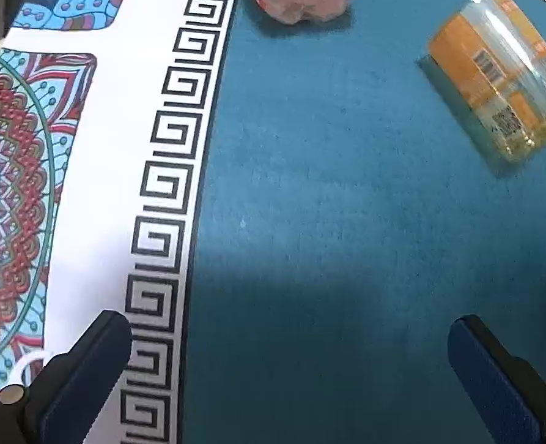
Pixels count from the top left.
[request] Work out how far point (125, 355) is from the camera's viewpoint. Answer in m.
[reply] 0.103m
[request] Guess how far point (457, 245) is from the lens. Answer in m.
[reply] 0.173m
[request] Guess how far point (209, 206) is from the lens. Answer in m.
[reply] 0.160m
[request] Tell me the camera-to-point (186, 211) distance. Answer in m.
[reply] 0.158m
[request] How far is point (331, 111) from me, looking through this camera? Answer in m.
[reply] 0.177m
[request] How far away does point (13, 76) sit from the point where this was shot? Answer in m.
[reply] 0.153m
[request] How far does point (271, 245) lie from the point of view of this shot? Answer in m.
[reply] 0.161m
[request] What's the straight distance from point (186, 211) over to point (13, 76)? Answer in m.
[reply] 0.123m
